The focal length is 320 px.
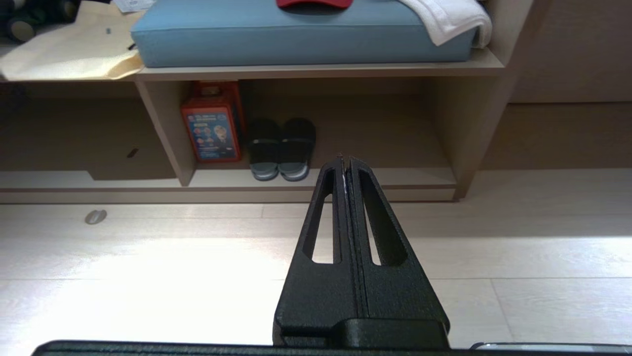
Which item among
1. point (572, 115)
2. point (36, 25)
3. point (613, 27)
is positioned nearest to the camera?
point (36, 25)

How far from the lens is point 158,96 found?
76.9cm

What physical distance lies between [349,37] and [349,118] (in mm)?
481

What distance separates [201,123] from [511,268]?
911mm

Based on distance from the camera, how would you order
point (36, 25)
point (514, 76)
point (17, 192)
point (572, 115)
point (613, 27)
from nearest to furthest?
1. point (514, 76)
2. point (36, 25)
3. point (17, 192)
4. point (613, 27)
5. point (572, 115)

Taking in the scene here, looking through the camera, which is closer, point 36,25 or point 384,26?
point 384,26

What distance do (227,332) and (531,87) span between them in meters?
1.354

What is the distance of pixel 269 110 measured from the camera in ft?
3.903

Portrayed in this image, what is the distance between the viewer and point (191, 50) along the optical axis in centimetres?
68.5

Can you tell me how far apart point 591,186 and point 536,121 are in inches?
12.83

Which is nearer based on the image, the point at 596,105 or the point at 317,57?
the point at 317,57

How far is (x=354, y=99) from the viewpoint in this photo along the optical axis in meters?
1.218

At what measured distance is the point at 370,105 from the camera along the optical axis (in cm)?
119.0

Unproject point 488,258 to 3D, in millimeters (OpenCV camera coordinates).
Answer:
(444, 198, 825)

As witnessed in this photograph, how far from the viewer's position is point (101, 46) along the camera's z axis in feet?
2.540

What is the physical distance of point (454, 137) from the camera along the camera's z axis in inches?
36.49

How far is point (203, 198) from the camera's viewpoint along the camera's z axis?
961 millimetres

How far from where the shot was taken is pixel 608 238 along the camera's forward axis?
2.805 ft

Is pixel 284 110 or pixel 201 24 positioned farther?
pixel 284 110

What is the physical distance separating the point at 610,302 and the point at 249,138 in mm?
1028

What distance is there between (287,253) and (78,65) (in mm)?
638

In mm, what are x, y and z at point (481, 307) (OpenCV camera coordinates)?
(380, 291, 735)

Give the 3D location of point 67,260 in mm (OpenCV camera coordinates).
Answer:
(-664, 210, 847)
